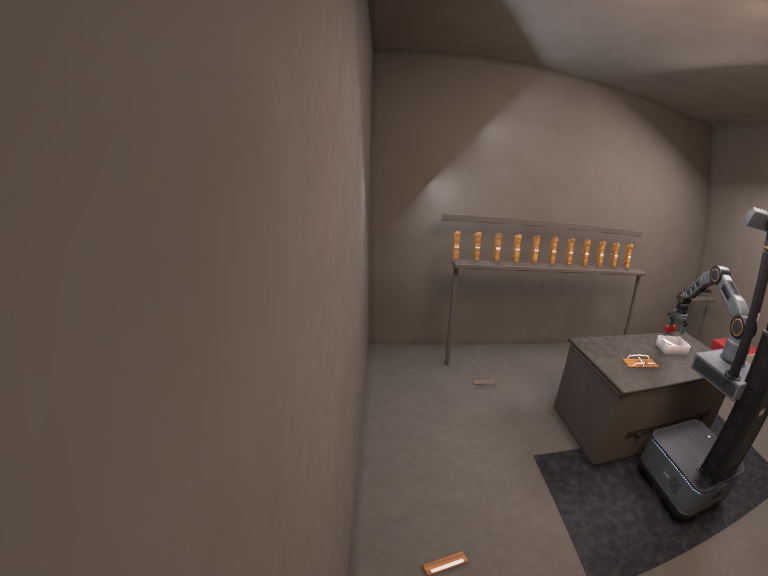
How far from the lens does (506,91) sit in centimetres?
228.3

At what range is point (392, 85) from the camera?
7.513 ft

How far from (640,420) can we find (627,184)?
7.015 feet

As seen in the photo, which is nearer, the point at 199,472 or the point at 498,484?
the point at 199,472

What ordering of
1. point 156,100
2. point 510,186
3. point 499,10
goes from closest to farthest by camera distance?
point 156,100 < point 499,10 < point 510,186

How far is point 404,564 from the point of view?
1.047m

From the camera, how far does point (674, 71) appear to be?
1.481m

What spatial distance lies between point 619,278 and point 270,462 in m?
3.377

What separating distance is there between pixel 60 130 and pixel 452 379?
2.506 m

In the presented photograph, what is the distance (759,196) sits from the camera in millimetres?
1752

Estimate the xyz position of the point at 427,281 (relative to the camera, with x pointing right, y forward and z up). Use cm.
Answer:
(34.9, 275.6, 5.2)

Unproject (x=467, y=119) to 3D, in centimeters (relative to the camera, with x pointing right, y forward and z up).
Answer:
(63.5, 236.4, 128.1)

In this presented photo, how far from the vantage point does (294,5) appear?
0.311 m

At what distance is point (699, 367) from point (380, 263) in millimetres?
2260

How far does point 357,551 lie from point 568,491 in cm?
104.2

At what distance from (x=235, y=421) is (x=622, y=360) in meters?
1.966

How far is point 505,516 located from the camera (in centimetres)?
125.0

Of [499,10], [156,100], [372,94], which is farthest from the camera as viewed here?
[372,94]

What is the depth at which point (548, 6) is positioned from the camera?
1.250m

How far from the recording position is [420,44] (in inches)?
80.98

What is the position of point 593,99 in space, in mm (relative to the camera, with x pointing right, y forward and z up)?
(1782, 2259, 1603)

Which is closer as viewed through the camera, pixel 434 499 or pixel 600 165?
pixel 434 499
